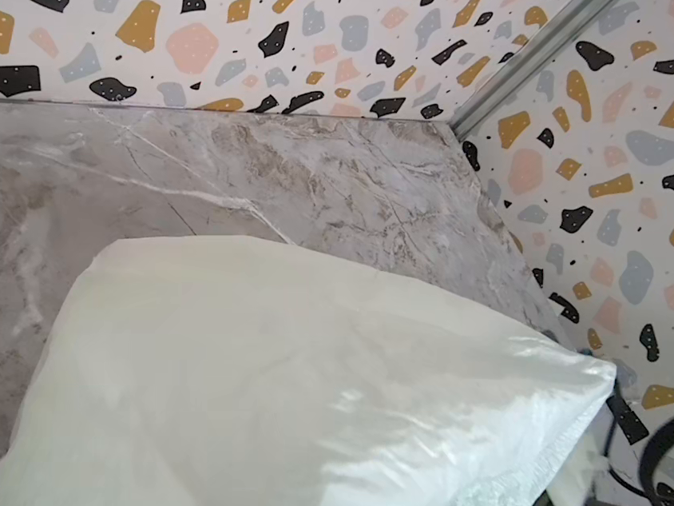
distance from camera to the spot at pixel (335, 252)? Answer: 22.8in
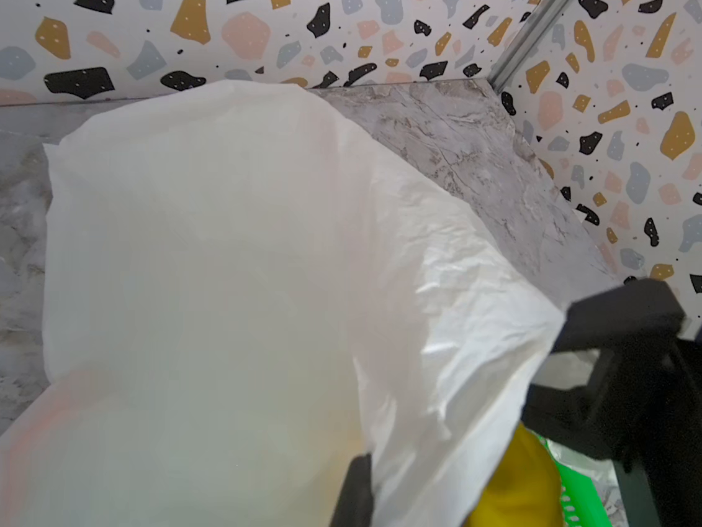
distance from camera to the spot at pixel (621, 220)? Answer: 26.2in
